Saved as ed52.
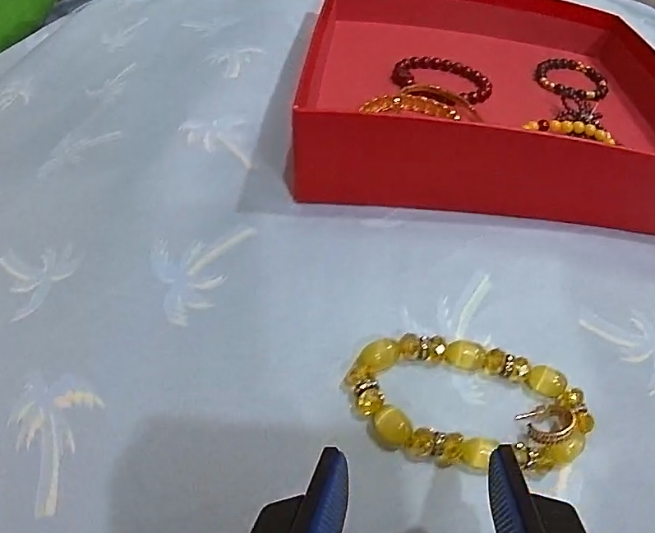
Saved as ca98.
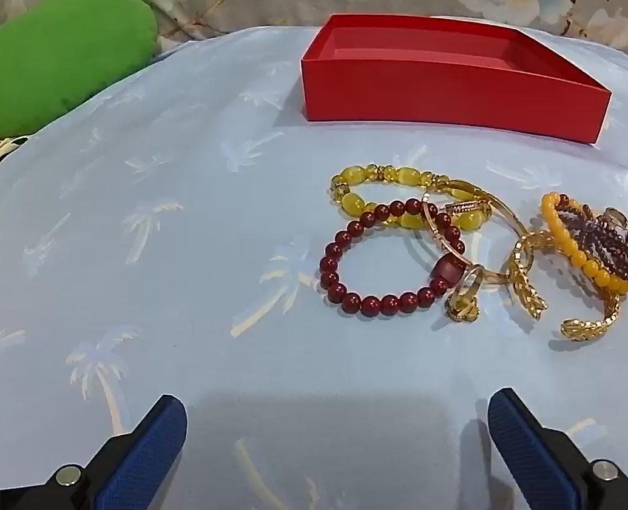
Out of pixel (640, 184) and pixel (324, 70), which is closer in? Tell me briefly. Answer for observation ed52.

The nearer one is pixel (640, 184).

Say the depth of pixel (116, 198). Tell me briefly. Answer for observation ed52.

Its depth is about 23.2 centimeters.

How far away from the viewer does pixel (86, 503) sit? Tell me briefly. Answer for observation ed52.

I'd say 13.9 centimeters.

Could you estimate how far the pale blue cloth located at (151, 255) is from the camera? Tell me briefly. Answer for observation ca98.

18.3 centimeters, roughly.

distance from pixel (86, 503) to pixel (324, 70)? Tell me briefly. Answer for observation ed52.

It's about 27.9 centimeters.

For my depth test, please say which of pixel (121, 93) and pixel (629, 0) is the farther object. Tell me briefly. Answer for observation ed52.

Pixel (629, 0) sits farther back.

